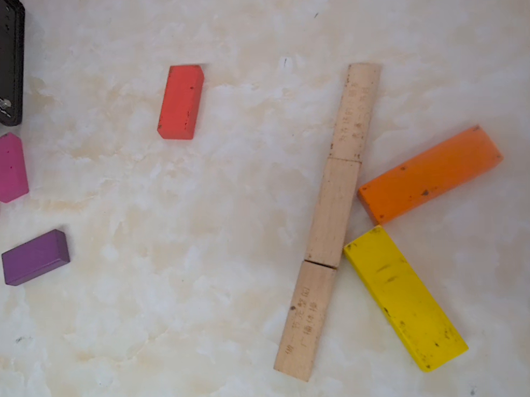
To fit around the yellow block at (425, 330), the fingers should spread 0.03 meters.
